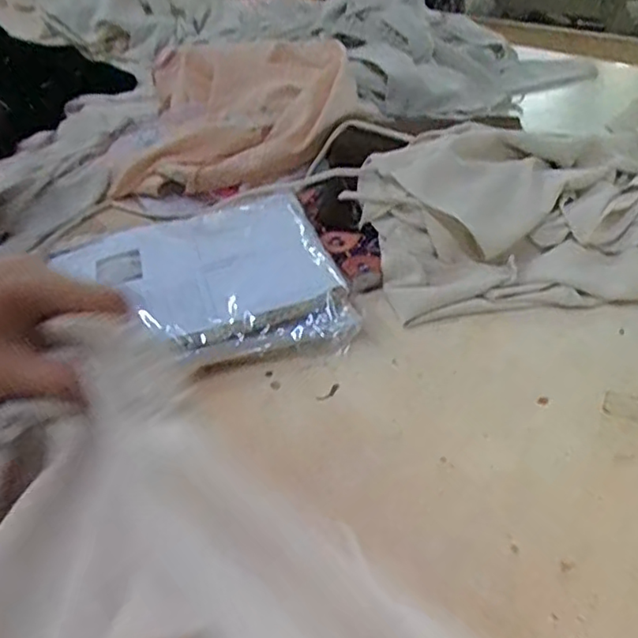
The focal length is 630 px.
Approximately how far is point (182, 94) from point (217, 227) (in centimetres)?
27.9

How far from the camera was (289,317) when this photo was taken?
0.55 meters

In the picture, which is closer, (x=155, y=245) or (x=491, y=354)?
(x=491, y=354)

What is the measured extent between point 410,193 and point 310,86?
9.18 inches

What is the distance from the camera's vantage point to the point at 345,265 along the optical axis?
617 millimetres

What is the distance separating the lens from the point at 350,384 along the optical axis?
1.723 ft

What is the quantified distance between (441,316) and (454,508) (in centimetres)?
20.9

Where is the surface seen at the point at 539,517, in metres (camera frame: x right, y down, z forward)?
(0.144, 0.129, 0.409)

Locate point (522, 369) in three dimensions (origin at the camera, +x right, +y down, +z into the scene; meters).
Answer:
(0.168, 0.042, 0.520)

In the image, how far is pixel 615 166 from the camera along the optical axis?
66.2cm

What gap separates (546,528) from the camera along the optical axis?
40.2cm

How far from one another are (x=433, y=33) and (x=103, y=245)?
0.62 m

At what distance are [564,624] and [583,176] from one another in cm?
44.9

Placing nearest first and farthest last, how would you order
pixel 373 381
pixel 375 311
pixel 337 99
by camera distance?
pixel 373 381 < pixel 375 311 < pixel 337 99

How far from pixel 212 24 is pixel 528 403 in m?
1.02

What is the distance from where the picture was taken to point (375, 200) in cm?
63.9

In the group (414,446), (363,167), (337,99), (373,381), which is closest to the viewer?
(414,446)

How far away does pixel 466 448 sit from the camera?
0.46 meters

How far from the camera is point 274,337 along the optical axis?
54.7 cm

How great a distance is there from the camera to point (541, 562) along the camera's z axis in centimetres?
38.5

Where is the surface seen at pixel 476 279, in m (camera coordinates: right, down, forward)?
(0.151, -0.038, 0.601)

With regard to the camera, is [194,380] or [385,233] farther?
[385,233]

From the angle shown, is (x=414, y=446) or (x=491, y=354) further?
(x=491, y=354)
